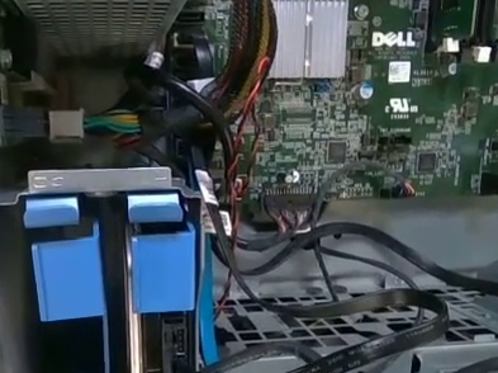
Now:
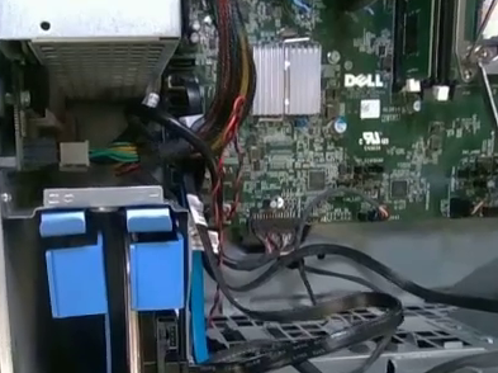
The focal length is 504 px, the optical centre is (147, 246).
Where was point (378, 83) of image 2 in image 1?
[409, 42]
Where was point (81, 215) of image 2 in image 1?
[74, 201]
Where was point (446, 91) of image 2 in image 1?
[488, 52]
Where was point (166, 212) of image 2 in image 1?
[175, 198]
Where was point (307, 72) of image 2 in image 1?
[331, 29]
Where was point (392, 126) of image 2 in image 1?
[422, 91]
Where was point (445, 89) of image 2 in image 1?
[486, 49]
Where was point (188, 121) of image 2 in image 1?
[197, 85]
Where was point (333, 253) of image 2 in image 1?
[352, 232]
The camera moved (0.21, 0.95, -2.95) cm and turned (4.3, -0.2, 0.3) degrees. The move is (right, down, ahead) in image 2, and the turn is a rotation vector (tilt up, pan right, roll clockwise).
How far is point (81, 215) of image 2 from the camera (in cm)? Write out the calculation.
In image 1: (74, 201)
Lens distortion: small
With the camera's turn undone = (74, 201) rotated by (-4.3, 0.2, -0.3) degrees = (76, 239)
Disparity in y = 239 − 215 = 24 px
Pixels from centre = 239 − 246 = -7 px
Depth = (focal length × move down − pixels from centre × move ahead) / disparity = (504 × 0.95 − (-7) × (-2.95)) / 24 = (478.8 − 20.65) / 24 = 458.15 / 24 = 19.1 cm
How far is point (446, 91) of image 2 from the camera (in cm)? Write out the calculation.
In image 1: (488, 52)
Lens distortion: too large to triangulate
Depth ≈ 31.3 cm
